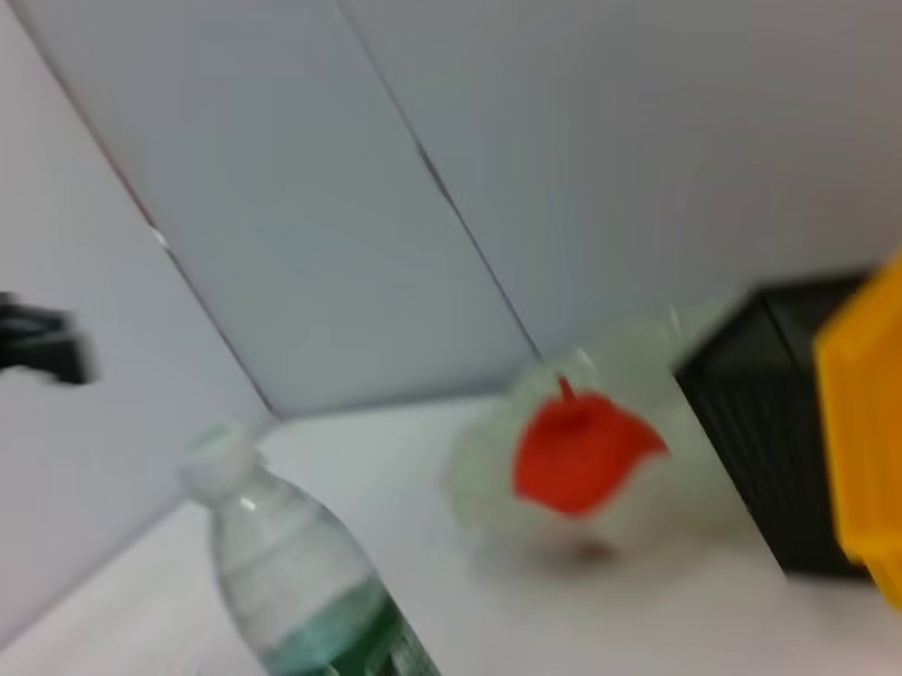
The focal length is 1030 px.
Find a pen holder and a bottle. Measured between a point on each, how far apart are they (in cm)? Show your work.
Pen holder: pixel (762, 429), depth ≈ 40.4 cm
Bottle: pixel (308, 582), depth ≈ 42.0 cm
Offset in the image plane ≈ 19.0 cm
Depth offset = 42.0 − 40.4 = 1.6 cm
Straight-line distance = √(offset in the image plane² + depth offset²) = √(19.0² + 1.6²) = 19.1 cm
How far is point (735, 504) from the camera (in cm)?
51.1
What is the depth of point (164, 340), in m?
1.065
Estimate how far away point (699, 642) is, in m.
0.434
